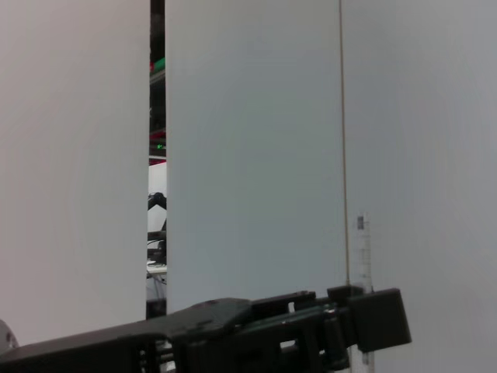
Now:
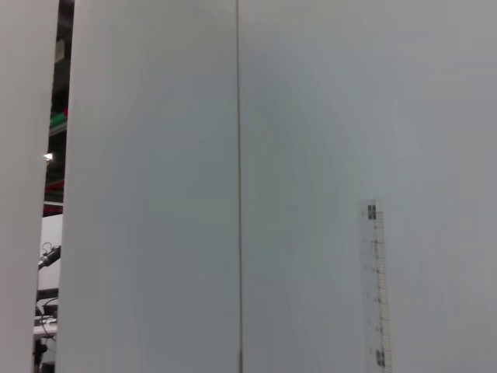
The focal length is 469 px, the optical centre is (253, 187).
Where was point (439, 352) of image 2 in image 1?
out of view
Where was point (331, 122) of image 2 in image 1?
[448, 45]
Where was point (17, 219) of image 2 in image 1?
[127, 163]
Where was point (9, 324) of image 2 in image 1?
[126, 257]
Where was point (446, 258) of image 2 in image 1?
out of view
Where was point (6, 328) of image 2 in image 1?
[124, 261]
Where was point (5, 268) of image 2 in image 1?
[120, 207]
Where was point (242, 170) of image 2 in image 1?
[346, 104]
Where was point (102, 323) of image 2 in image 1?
[209, 257]
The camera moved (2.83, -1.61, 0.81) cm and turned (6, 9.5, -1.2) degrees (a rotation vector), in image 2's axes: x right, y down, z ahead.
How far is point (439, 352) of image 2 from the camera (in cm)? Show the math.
In image 1: out of view, so can't triangulate
Depth by eye: about 36.8 cm
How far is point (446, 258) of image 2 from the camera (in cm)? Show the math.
In image 1: out of view, so can't triangulate
Depth by eye: about 37.3 cm
